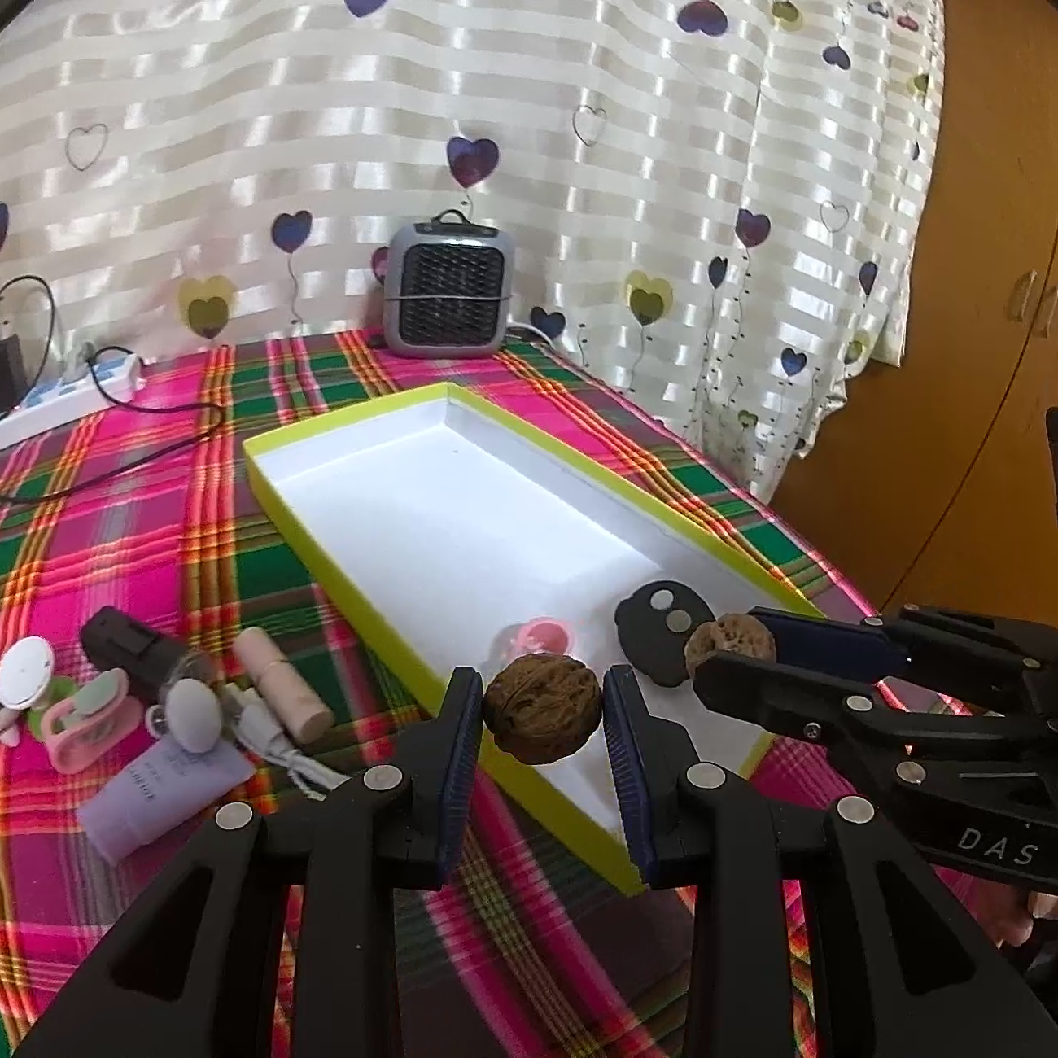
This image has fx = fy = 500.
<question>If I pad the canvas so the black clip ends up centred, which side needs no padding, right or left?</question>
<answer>Right</answer>
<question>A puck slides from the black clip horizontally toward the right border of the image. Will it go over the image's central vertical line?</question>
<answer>Yes</answer>
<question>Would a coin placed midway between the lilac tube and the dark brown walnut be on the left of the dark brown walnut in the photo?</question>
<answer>Yes</answer>
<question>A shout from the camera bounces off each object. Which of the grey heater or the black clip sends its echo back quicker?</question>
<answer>The black clip</answer>
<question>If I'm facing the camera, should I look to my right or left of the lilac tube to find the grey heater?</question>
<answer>Left</answer>
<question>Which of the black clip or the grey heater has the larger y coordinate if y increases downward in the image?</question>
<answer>The black clip</answer>
